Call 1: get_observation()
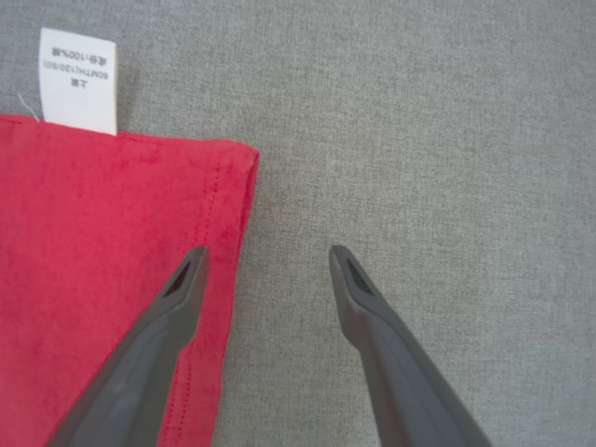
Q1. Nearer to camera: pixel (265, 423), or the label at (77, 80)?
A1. The label at (77, 80) is closer.

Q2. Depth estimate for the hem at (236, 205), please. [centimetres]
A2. Depth: 11.8 centimeters.

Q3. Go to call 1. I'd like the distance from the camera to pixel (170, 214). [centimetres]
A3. Close to 11.6 centimeters.

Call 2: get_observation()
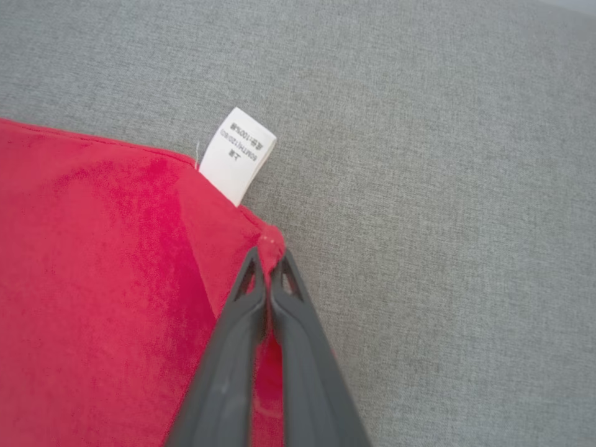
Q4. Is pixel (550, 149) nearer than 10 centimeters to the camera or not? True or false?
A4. false

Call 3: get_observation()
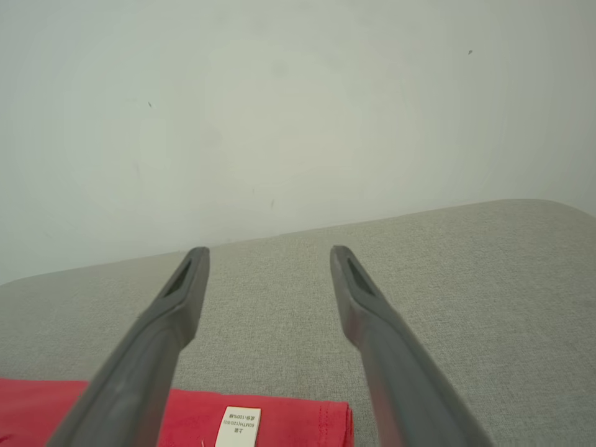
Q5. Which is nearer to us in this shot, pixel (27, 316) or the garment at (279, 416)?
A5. Looks like the garment at (279, 416).

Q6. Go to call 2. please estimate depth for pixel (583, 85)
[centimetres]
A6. I'd estimate 21.0 centimeters.

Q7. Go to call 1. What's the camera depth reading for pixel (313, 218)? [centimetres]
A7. It's roughly 12.5 centimeters from the lens.

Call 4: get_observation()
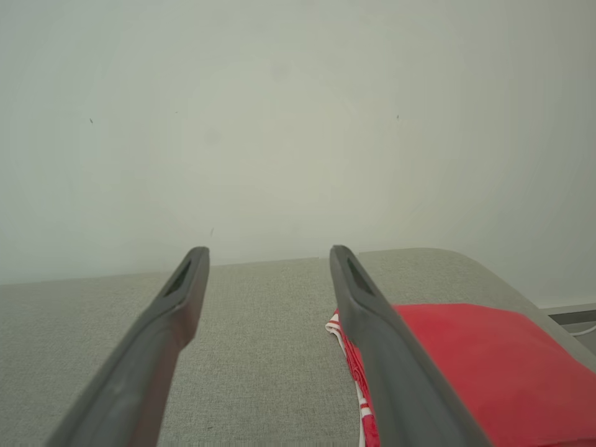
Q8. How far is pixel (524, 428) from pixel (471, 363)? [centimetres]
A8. roughly 5.1 centimeters

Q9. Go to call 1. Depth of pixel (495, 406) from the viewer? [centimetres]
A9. Somewhere near 13.2 centimeters.

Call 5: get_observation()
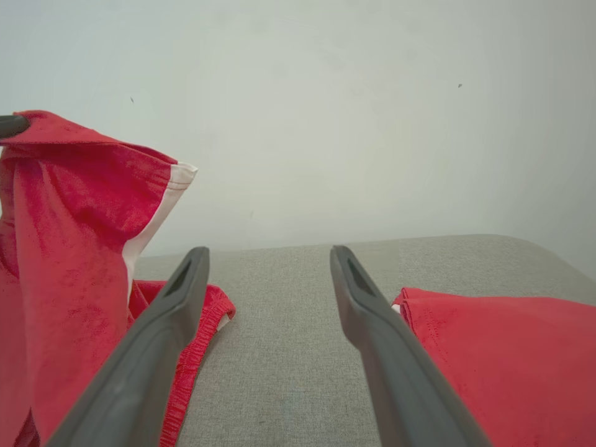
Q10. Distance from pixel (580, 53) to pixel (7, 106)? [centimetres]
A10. About 99.9 centimeters.

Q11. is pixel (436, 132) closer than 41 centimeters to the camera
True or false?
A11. false

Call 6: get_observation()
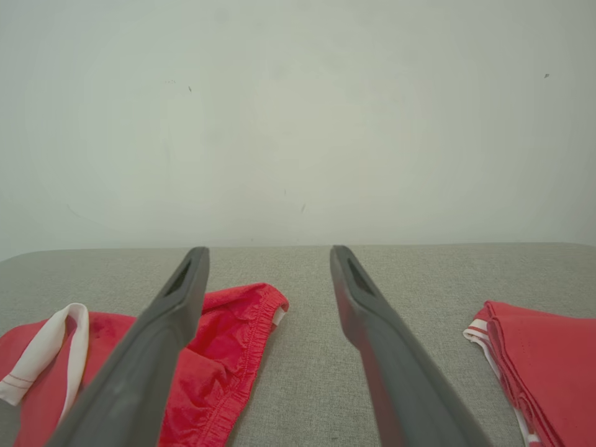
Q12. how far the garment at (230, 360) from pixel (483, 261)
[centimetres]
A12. ~32.0 centimeters

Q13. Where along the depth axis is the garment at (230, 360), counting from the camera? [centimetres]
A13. Roughly 25.2 centimeters from the viewpoint.

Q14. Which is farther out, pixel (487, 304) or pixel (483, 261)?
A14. Pixel (483, 261) is further.

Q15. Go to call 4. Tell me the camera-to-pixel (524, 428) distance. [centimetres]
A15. Approximately 20.8 centimeters.

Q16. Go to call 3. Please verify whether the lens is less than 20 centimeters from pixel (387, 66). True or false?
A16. false

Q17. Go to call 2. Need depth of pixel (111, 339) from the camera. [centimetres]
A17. Roughly 12.9 centimeters from the viewpoint.

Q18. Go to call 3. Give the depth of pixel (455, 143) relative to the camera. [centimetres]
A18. 55.7 centimeters, roughly.

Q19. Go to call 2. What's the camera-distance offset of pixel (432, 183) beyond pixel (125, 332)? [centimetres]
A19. Just about 3.8 centimeters.

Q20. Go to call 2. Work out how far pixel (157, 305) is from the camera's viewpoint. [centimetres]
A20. Depth: 13.5 centimeters.

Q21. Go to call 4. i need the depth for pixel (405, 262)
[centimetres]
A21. 47.4 centimeters or so.

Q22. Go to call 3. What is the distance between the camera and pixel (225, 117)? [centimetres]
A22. Roughly 55.3 centimeters from the viewpoint.

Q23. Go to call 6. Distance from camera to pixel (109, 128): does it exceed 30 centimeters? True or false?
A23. true

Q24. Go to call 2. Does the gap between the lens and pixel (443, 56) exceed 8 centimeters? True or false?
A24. true

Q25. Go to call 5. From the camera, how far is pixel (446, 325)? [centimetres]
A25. It's roughly 25.4 centimeters from the lens.

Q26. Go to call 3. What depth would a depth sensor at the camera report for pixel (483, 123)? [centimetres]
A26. About 54.0 centimeters from the camera.

